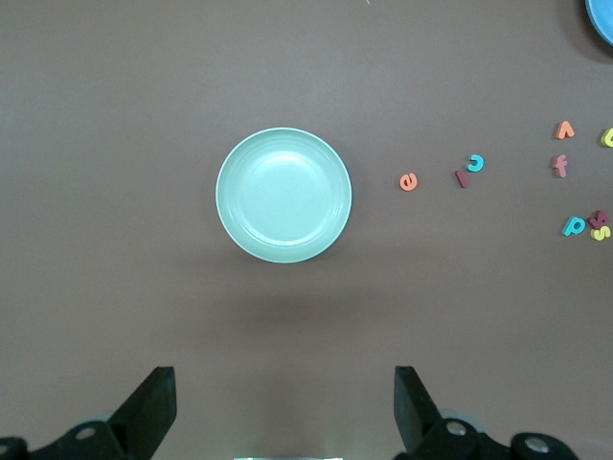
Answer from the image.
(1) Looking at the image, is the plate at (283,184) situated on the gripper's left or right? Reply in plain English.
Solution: Relative to the gripper, the plate at (283,184) is on the left.
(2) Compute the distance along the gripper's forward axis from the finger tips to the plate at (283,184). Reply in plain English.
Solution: The forward distance from the fingertips along the gripper's axis to the plate at (283,184) is 40.2 centimetres.
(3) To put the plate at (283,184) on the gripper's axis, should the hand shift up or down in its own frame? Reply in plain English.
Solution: For pointing at the plate at (283,184), the required vertical shift in the gripper frame is up.
